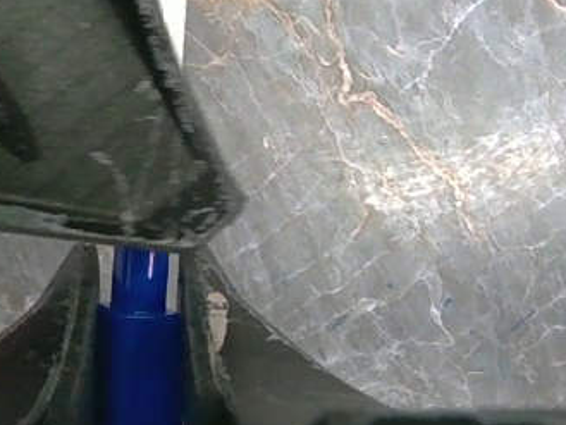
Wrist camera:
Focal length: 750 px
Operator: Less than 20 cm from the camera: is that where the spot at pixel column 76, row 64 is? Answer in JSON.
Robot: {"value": true}
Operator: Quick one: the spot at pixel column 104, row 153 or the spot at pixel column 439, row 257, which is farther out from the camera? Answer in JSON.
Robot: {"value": "spot at pixel column 439, row 257"}
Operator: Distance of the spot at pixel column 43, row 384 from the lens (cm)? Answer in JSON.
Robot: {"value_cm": 7.7}
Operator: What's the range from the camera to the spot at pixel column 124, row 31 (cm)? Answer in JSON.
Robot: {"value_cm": 9.2}
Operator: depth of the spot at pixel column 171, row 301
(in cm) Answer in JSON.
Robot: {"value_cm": 11.9}
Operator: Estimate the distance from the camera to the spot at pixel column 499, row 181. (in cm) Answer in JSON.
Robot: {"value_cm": 25.1}
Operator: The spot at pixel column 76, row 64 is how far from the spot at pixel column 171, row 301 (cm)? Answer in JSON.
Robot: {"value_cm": 4.5}
